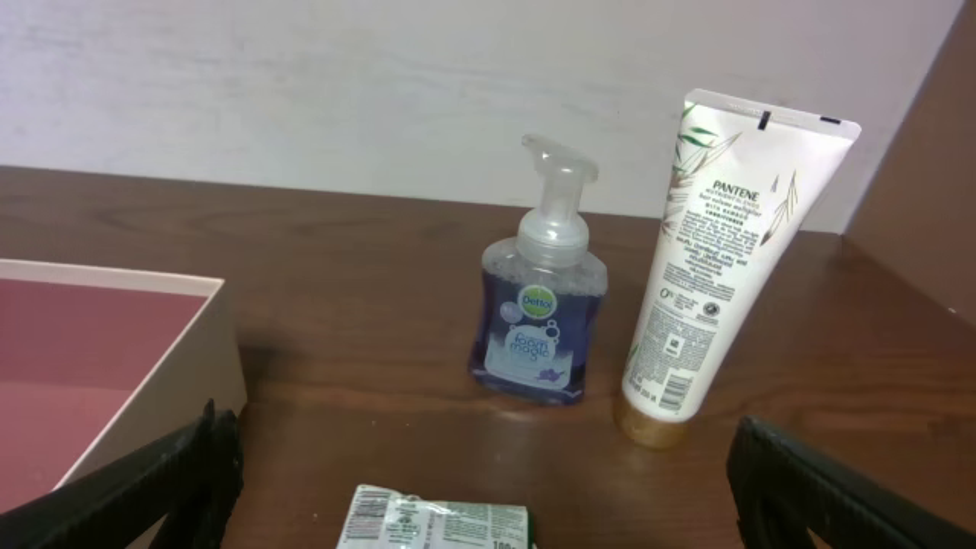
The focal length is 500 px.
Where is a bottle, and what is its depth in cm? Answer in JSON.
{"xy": [543, 276], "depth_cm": 28.7}
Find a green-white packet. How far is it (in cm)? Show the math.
Position in the image: (398, 520)
Edge pixels: (348, 516), (528, 516)
Apparent size = 528 - 348 = 180 px
True size ≈ 8.3 cm
Depth = focal length × true size / apparent size = 500 × 8.3 / 180 = 23.1 cm
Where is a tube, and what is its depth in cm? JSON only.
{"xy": [760, 151], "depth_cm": 23.1}
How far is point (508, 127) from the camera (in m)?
0.566
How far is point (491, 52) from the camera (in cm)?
52.4
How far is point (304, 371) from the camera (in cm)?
34.1
